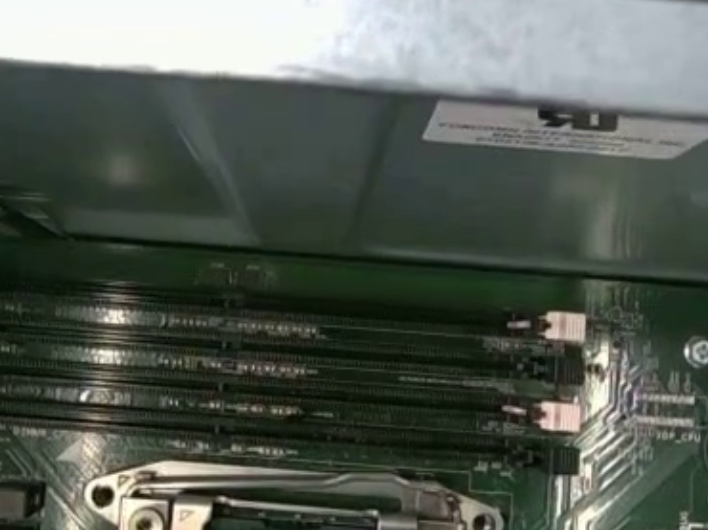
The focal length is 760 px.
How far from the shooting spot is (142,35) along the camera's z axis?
4.2 centimetres

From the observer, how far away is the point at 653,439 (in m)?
0.191

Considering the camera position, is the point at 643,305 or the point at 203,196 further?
the point at 643,305

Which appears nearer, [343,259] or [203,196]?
[203,196]

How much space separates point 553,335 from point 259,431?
0.242ft

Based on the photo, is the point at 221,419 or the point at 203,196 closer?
the point at 203,196

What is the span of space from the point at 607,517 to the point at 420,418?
53 millimetres

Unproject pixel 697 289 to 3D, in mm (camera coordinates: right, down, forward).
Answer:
(84, 6, 189)

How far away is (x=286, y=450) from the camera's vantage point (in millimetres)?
184

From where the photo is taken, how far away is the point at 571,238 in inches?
5.96

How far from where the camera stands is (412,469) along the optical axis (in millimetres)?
186

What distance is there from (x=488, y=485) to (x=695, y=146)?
12.1 centimetres

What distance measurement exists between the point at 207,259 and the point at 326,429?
51 mm

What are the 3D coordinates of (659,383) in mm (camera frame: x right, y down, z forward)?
(76, 30, 193)

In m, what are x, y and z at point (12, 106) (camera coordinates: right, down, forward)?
(-0.046, -0.022, 0.102)

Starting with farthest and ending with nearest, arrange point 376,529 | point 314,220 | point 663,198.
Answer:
1. point 376,529
2. point 314,220
3. point 663,198

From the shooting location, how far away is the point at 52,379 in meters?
0.183

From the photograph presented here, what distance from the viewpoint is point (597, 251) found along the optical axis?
0.163 metres

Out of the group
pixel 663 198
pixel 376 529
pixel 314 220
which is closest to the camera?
pixel 663 198

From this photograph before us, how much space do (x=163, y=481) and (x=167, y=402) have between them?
0.019m

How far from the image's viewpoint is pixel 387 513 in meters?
0.181

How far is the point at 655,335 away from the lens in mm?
194

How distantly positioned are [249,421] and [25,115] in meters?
0.101
